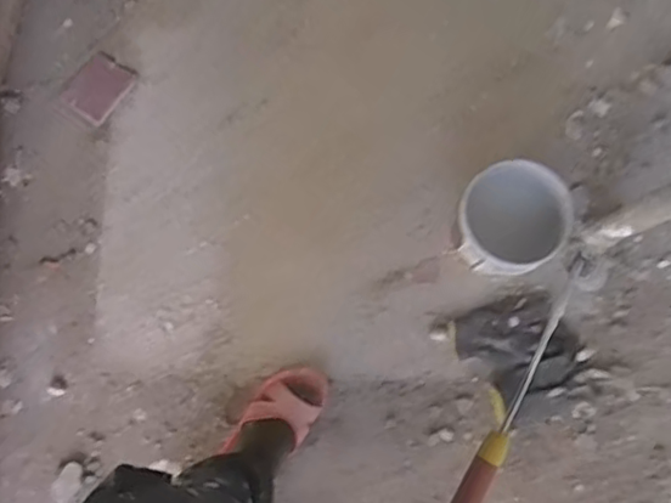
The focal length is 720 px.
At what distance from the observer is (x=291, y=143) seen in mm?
1425

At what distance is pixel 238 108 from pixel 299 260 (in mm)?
337

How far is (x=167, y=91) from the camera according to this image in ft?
4.742

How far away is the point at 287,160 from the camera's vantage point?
141.5 cm

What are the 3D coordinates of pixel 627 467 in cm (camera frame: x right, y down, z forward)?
(53.6, 39.5, 131.5)

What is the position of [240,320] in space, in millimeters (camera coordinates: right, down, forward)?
(-181, 130, 1360)

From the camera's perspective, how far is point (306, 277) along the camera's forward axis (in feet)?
4.481

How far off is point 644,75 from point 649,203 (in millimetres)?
464

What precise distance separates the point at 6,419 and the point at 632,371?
115.4cm

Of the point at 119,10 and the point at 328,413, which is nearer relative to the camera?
the point at 328,413

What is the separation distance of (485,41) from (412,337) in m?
0.617

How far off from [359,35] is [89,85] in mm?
555

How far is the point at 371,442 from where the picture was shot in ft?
4.317

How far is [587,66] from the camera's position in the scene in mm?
1439

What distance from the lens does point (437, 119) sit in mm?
1423

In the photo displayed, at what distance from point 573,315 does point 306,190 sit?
1.815 feet

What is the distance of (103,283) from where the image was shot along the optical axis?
1.368 meters

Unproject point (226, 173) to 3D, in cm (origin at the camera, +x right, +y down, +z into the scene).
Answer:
(-21.5, -15.5, 141.5)

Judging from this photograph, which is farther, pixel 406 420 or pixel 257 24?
pixel 257 24

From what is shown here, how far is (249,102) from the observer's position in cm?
144.6

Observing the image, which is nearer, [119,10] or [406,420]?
[406,420]
